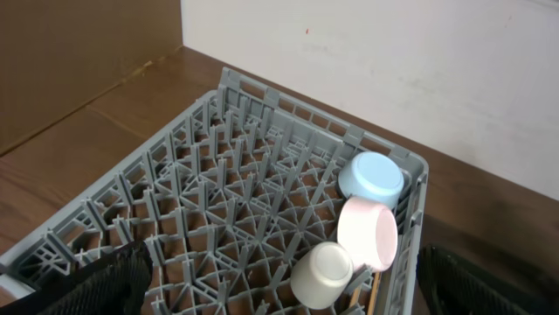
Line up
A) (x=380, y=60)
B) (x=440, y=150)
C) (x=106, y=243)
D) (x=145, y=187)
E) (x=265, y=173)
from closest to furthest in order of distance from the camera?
(x=106, y=243), (x=145, y=187), (x=265, y=173), (x=380, y=60), (x=440, y=150)

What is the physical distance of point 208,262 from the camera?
1.407 ft

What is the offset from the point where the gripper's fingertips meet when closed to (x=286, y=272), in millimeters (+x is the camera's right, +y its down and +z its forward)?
(7, 145, 348)

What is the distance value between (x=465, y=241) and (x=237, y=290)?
0.451 metres

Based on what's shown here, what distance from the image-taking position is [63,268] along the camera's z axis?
1.294 feet

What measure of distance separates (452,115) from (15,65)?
33.91 inches

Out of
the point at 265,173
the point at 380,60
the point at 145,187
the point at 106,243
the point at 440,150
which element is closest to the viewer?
the point at 106,243

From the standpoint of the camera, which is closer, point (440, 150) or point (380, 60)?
point (380, 60)

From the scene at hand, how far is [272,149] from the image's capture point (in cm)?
58.2

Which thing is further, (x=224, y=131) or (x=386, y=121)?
(x=386, y=121)

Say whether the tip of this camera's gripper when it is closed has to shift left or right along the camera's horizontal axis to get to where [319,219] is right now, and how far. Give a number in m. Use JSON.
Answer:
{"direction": "right", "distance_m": 0.068}

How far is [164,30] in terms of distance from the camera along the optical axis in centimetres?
73.4

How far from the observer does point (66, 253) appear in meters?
0.393

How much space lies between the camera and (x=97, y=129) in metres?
0.572

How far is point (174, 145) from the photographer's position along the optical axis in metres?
0.539

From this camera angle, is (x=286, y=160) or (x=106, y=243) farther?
(x=286, y=160)

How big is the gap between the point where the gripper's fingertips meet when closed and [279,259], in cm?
37.9

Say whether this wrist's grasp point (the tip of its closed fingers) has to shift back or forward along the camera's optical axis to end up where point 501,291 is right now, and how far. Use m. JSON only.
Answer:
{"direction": "back", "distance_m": 0.032}

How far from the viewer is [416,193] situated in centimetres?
50.7

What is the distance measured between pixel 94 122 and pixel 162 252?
0.340 meters

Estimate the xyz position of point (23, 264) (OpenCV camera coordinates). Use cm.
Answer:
(-35.1, 14.4, 38.1)

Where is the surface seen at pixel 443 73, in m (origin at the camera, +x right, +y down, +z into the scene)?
(0.348, -0.181, 0.608)

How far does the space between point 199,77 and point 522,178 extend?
0.852 metres

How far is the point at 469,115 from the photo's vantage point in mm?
643

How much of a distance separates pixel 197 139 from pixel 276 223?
24.9cm

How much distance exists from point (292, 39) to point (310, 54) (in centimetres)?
5.7

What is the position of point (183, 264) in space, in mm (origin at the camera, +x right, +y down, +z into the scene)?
(-137, 148, 394)
